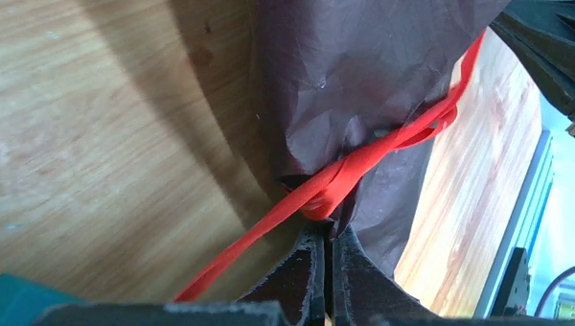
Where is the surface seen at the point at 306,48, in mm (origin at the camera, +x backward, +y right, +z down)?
(-101, 5, -28)

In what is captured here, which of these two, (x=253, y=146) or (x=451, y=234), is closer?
(x=253, y=146)

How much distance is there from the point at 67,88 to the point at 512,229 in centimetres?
40.9

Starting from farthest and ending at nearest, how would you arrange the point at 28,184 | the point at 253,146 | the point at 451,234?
the point at 451,234 > the point at 253,146 > the point at 28,184

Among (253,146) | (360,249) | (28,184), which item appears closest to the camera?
(28,184)

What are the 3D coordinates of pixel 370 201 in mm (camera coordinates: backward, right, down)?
(-152, 31, 14)

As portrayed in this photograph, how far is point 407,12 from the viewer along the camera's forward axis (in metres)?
0.113

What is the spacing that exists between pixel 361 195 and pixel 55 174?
89mm

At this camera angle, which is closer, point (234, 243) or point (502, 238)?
point (234, 243)

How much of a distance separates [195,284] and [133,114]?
47 mm

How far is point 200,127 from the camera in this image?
0.117 metres

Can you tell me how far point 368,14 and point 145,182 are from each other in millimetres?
70

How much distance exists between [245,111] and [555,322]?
0.107 meters

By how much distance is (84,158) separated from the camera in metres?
0.096

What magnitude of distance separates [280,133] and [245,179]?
2.3 centimetres

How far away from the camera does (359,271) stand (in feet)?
0.307

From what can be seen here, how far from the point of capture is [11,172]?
0.282 ft

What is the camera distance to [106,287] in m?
0.100

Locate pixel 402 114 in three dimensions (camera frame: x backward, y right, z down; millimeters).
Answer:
(-137, 39, -16)

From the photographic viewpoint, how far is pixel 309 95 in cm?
10.9

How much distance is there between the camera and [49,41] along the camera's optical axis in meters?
0.090

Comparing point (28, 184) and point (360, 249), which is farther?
point (360, 249)

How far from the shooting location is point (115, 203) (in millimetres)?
101
